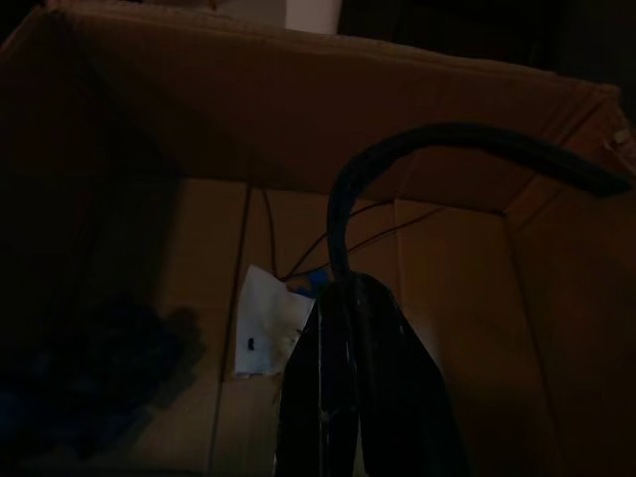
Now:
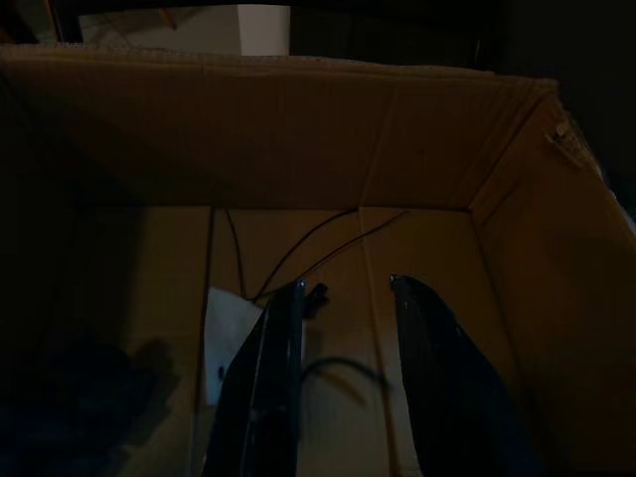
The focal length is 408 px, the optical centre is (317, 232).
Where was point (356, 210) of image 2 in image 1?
[391, 202]
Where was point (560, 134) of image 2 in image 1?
[618, 142]
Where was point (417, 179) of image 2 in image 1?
[459, 176]
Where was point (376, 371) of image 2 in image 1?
hidden
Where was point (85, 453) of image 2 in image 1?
[114, 409]
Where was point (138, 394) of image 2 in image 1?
[168, 358]
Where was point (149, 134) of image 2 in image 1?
[201, 103]
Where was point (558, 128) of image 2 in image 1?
[617, 136]
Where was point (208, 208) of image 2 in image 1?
[245, 185]
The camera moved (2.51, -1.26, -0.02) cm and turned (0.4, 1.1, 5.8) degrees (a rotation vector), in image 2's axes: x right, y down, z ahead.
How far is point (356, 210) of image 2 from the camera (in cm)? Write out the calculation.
Same point in image 1: (391, 202)
Lens distortion: small
Corrected for the turn = (391, 202) rotated by (-0.4, -1.1, -5.8) degrees = (380, 198)
Parallax in x = 380 - 356 = 24 px
Pixels from centre = 380 - 317 = 63 px
Depth = (focal length * move right - pixels from centre * move ahead) / parallax = (408 * 2.51 - 63 * (-0.02)) / 24 = (1024.08 - (-1.26)) / 24 = 1025.34 / 24 = 42.7 cm
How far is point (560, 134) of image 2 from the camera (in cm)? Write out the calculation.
Same point in image 1: (618, 142)
Lens distortion: small
Corrected for the turn = (618, 142) rotated by (-0.4, -1.1, -5.8) degrees = (595, 117)
Parallax in x = 595 - 560 = 35 px
Pixels from centre = 595 - 317 = 278 px
Depth = (focal length * move right - pixels from centre * move ahead) / parallax = (408 * 2.51 - 278 * (-0.02)) / 35 = (1024.08 - (-5.56)) / 35 = 1029.64 / 35 = 29.4 cm
